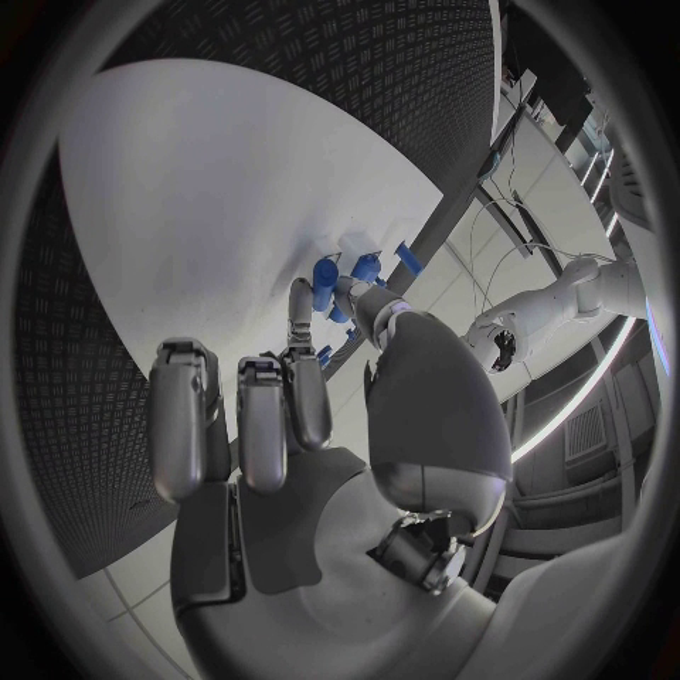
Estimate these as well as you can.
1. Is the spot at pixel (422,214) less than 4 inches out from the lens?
no
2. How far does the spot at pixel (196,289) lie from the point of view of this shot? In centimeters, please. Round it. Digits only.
7
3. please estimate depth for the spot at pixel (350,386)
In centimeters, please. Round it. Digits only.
157
